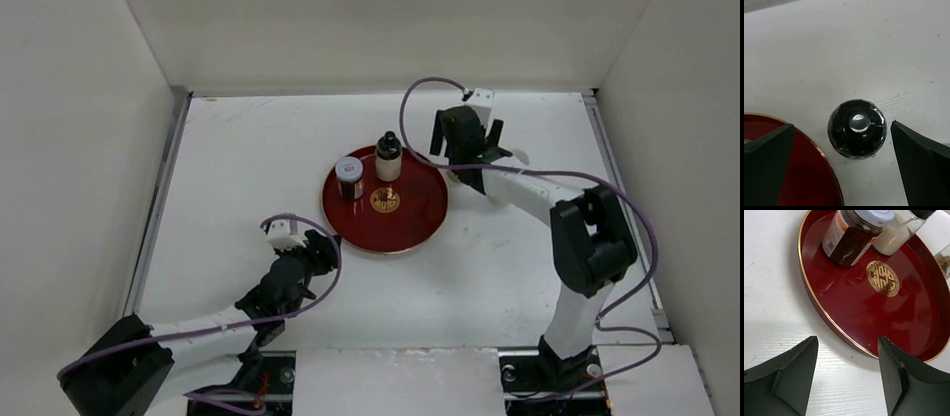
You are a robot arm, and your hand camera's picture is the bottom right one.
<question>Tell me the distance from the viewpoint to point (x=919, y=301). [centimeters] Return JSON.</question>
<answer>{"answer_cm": 34.5}</answer>
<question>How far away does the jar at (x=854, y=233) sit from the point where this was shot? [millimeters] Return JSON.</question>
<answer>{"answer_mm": 227}</answer>
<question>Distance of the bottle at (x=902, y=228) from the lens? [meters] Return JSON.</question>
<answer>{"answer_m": 0.290}</answer>
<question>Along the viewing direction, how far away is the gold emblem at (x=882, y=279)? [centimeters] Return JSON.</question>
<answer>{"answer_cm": 31.8}</answer>
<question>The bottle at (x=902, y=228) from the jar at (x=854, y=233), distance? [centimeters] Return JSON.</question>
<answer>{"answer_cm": 10.5}</answer>
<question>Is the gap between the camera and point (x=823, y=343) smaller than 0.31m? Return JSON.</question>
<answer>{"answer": true}</answer>
